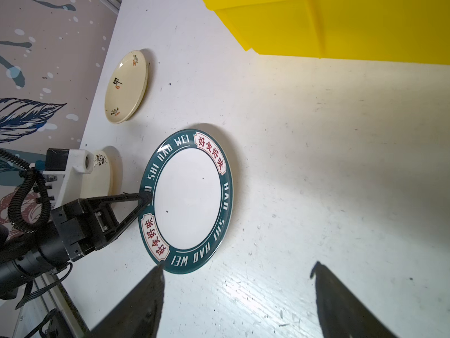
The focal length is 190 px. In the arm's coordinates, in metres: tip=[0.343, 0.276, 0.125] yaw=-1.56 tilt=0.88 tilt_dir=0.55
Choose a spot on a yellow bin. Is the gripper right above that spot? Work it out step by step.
Yellow bin: at (444, 32)
Going straight down, the gripper lands at: (300, 248)
Offset right in the image ≈ 0.118 m
Offset up in the image ≈ 0.139 m
Image right, in the arm's axes = (cos(yaw), sin(yaw)) = (cos(-1.56), sin(-1.56)) = (0.011, -1.000)
Image up, in the arm's axes = (-sin(yaw), cos(yaw)) = (1.000, 0.011)
Move = offset right * image right + offset up * image up = 0.118 * (0.011, -1.000) + 0.139 * (1.000, 0.011) = (0.140, -0.116) m
Goal = tip + move = (0.343, 0.276) + (0.140, -0.116) = (0.483, 0.160) m
Distance to move = sqrt(0.140^2 + (-0.116)^2) = 0.182 m
Lined up (within 0.02 m)? 0.182 >= 0.02, so no
